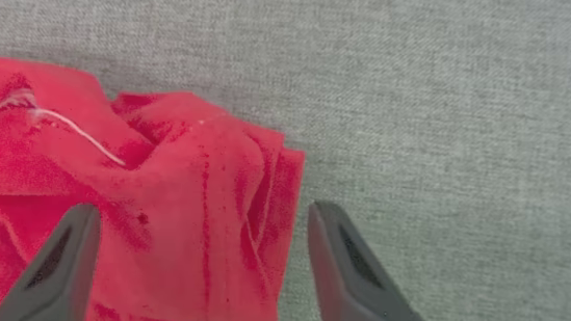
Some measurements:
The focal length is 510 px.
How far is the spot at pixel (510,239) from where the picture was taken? 15.1 cm.
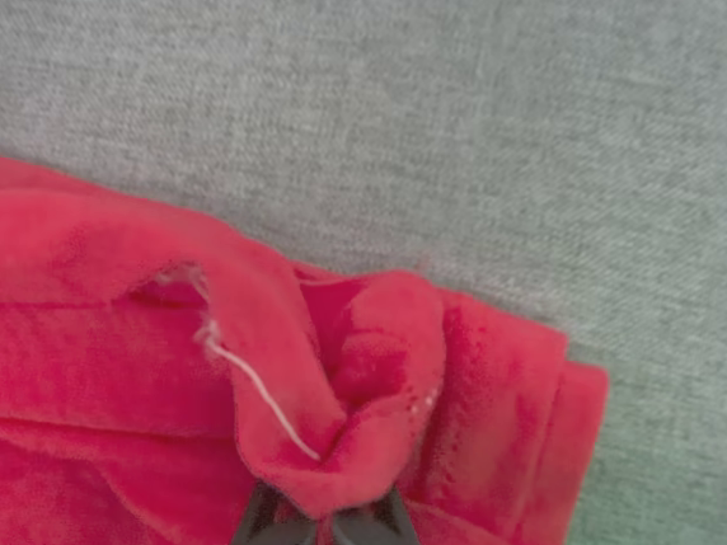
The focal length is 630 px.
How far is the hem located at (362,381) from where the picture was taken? 9.5 cm.
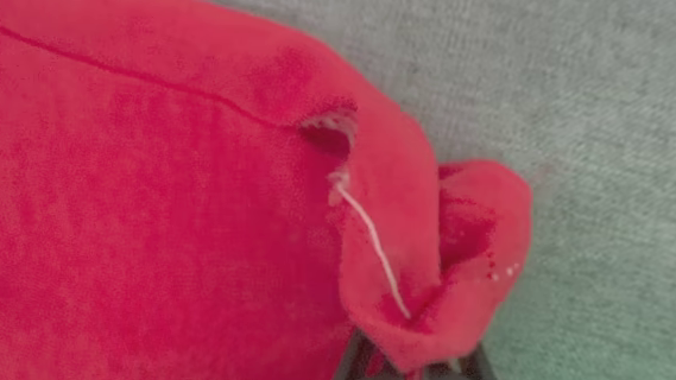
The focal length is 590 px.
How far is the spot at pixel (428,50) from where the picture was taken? 10.6 cm.
